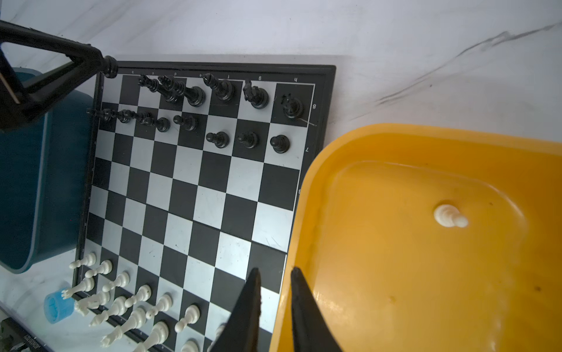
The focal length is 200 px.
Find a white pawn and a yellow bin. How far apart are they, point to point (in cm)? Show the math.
White pawn: pixel (450, 216), depth ≈ 14.2 cm
Yellow bin: pixel (395, 131), depth ≈ 11.1 cm
Offset in the image plane ≈ 7.9 cm
Depth offset = 14.2 − 11.1 = 3.1 cm
Distance = √(offset in the image plane² + depth offset²) = √(7.9² + 3.1²) = 8.5 cm
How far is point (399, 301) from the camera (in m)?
0.16
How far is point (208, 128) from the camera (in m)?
0.21
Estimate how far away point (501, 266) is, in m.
0.14
